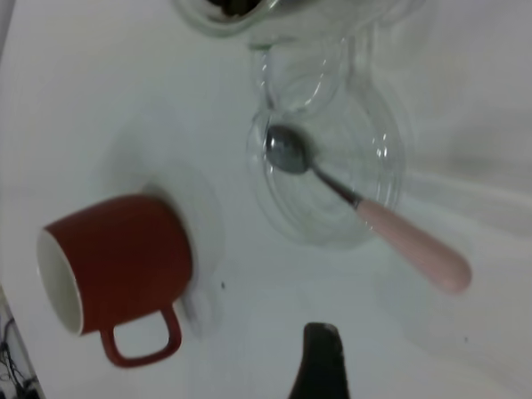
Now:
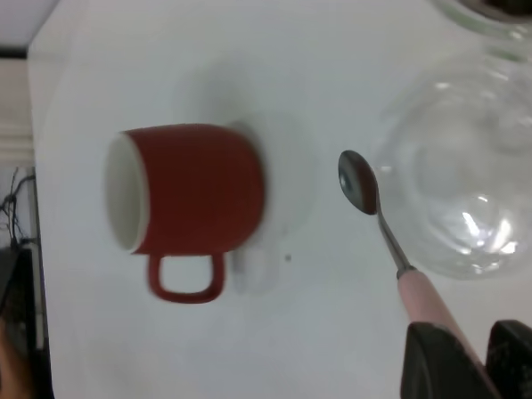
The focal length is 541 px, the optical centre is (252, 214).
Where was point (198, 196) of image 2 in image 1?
[123, 260]
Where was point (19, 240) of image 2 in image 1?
[22, 384]
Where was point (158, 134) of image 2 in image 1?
[72, 219]
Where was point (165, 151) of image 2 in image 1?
[80, 231]
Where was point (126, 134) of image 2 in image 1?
[46, 229]
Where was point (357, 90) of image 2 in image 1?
[217, 121]
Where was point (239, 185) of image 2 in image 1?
[159, 239]
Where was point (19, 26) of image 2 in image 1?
out of view
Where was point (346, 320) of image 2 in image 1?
[285, 320]
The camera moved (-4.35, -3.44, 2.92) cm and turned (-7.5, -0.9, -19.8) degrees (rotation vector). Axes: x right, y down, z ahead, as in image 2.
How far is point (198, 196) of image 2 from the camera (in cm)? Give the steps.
Same point in image 1: (123, 260)
Lens distortion: small
Without the rotation = (123, 260) rotated by (7.5, 0.9, 19.8) degrees = (136, 145)
Disparity in x = 136 - 198 = -62 px
Pixels from centre = 136 - 252 = -116 px
Depth = (focal length * move right - pixels from centre * move ahead) / disparity = (541 * (-4.35) - (-116) * 2.92) / (-62) = (-2353.35 - (-338.72)) / (-62) = -2014.63 / (-62) = 32.5 cm
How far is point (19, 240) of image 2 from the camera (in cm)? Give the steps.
Same point in image 1: (22, 384)
Lens distortion: small
Without the rotation = (22, 384) rotated by (7.5, 0.9, 19.8) degrees = (6, 226)
Disparity in y = 226 - 240 = -14 px
Pixels from centre = 226 - 214 = 12 px
Depth = (focal length * move down - pixels from centre * move ahead) / disparity = (541 * (-3.44) - 12 * 2.92) / (-14) = (-1861.04 - 35.04) / (-14) = -1896.08 / (-14) = 135.4 cm
